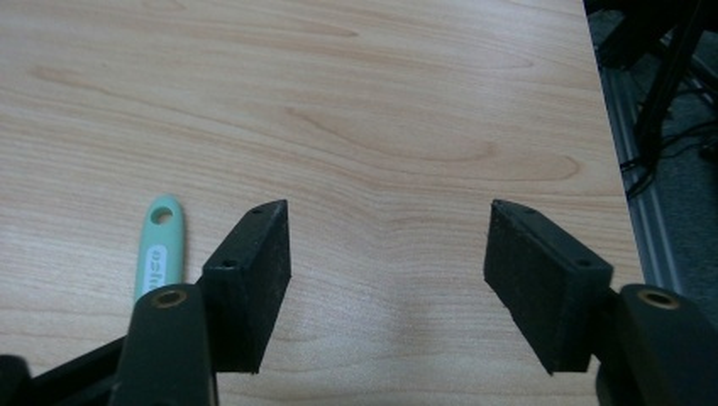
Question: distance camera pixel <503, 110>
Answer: ~188 millimeters

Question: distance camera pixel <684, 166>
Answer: ~1071 millimeters

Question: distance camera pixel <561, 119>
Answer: ~191 millimeters

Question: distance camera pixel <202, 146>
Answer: ~159 millimeters

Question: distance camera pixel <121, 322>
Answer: ~127 millimeters

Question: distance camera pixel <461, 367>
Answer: ~135 millimeters

